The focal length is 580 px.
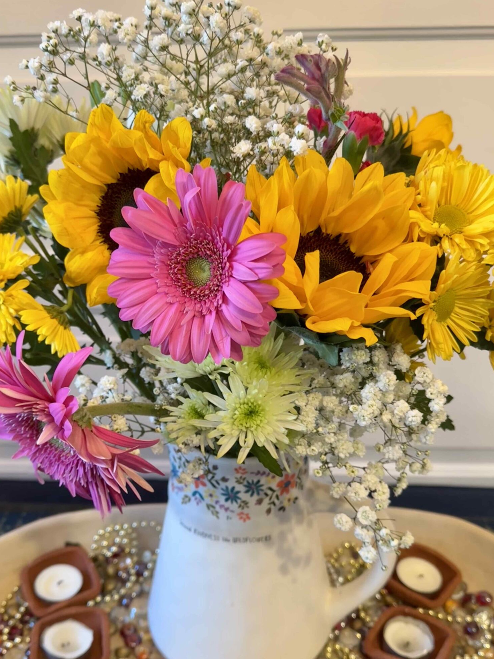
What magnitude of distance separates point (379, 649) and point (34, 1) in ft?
3.02

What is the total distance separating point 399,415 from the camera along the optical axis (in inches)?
14.9

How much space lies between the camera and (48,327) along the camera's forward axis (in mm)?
419

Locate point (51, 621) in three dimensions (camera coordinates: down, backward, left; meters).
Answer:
(0.32, -0.62, 0.22)

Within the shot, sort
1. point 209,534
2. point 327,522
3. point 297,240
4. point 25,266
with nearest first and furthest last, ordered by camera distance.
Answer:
1. point 297,240
2. point 25,266
3. point 209,534
4. point 327,522

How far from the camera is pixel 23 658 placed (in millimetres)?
597

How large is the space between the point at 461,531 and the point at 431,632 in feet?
0.49

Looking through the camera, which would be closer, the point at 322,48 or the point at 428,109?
the point at 322,48

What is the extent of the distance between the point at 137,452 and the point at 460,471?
2.56 ft

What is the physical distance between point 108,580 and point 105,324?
15.3 inches

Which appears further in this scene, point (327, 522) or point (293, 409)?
point (327, 522)

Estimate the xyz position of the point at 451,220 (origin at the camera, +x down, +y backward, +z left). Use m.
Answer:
(-0.07, -0.39, -0.14)

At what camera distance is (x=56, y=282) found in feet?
1.58

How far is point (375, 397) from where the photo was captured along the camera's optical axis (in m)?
0.38

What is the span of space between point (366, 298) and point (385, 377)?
6 centimetres

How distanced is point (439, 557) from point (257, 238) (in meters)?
0.56

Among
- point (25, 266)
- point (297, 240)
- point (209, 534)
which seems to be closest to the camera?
point (297, 240)

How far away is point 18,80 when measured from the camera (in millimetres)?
847

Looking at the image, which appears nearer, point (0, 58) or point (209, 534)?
point (209, 534)

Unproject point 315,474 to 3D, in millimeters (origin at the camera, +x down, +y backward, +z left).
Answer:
(107, -425, -50)

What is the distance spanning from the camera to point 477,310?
1.30 ft

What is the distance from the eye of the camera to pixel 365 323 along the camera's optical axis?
36cm

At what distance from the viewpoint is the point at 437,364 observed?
0.95m
